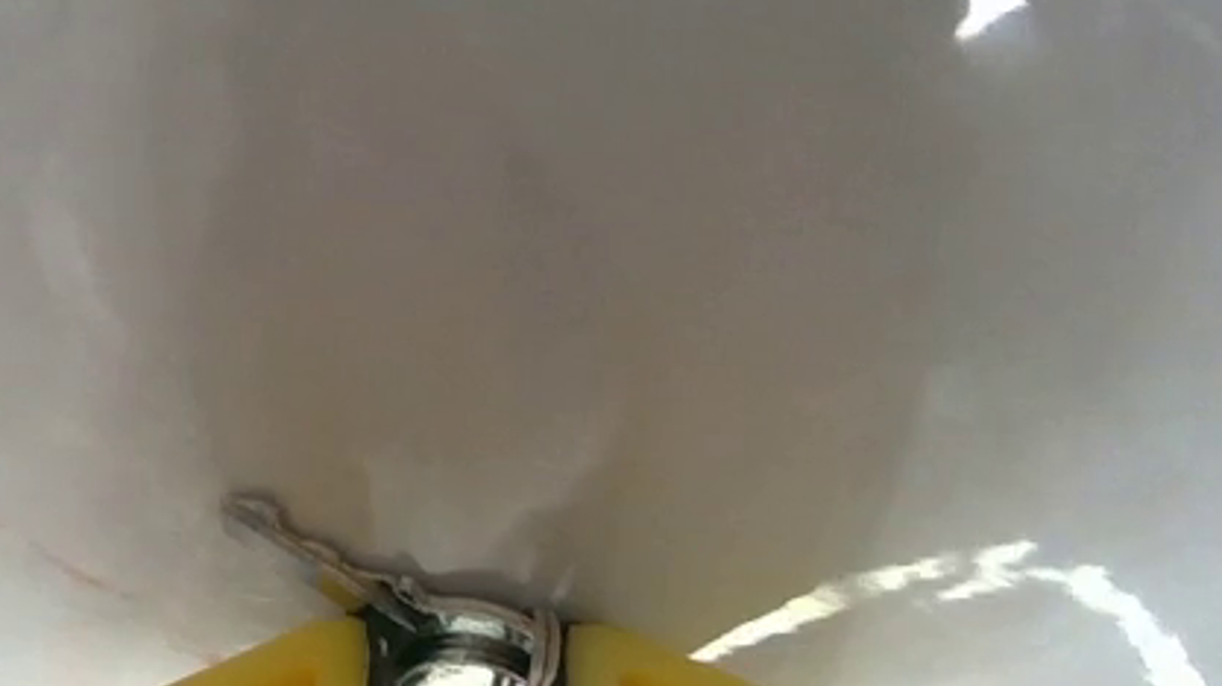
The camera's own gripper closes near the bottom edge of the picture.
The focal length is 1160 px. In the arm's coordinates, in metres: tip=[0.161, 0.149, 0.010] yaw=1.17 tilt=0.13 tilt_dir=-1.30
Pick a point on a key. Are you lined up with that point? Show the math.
Key: at (408, 611)
Spot straight below the gripper: (473, 681)
Error right in the image ~ -0.005 m
Error up in the image ~ 0.008 m
Image right, in the arm's axes = (cos(yaw), sin(yaw)) = (cos(1.17), sin(1.17)) = (0.390, 0.921)
Image up, in the arm's axes = (-sin(yaw), cos(yaw)) = (-0.921, 0.390)
Move = error right * image right + error up * image up = -0.005 * (0.390, 0.921) + 0.008 * (-0.921, 0.390) = (-0.009, -0.001) m
Goal = tip + move = (0.161, 0.149) + (-0.009, -0.001) = (0.152, 0.148) m
Distance to move = sqrt((-0.009)**2 + (-0.001)**2) = 0.009 m
Lined up (within 0.02 m)? 0.009 < 0.02, so yes
